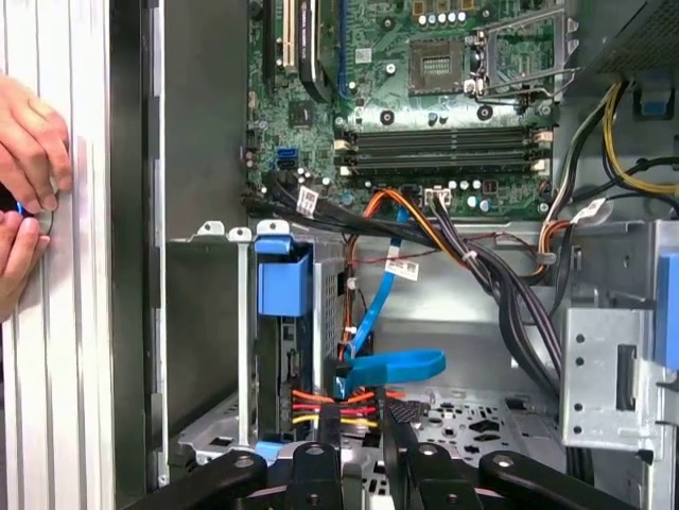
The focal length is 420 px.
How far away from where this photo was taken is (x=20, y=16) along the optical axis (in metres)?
0.435

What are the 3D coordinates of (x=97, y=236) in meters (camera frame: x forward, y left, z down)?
(0.422, 0.243, -0.025)

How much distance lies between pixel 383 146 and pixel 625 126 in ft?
0.597

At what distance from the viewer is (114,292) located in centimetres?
21.4

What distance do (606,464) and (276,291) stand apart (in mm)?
183

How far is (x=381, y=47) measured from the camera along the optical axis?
33.9cm

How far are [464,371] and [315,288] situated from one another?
0.190 meters

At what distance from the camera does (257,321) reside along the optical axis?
22.2 cm

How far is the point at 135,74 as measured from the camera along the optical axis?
0.684 feet

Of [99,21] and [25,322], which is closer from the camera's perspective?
[99,21]

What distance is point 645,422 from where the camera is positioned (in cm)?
17.7

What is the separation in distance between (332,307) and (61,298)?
335mm

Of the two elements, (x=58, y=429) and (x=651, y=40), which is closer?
(x=651, y=40)

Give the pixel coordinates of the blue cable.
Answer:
(387, 367)

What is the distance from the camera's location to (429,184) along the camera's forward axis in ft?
1.077

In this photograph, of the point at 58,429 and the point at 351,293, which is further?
the point at 58,429

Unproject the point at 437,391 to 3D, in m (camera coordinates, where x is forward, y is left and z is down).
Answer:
(0.355, -0.084, 0.110)

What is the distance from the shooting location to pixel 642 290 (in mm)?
185
